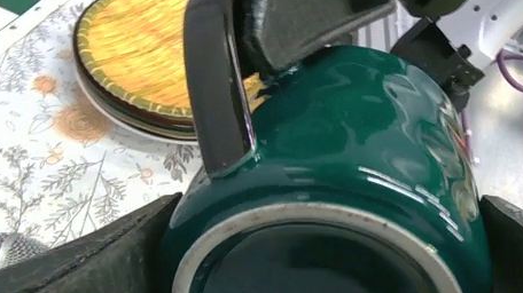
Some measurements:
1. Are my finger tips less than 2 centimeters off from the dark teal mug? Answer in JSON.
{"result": false}
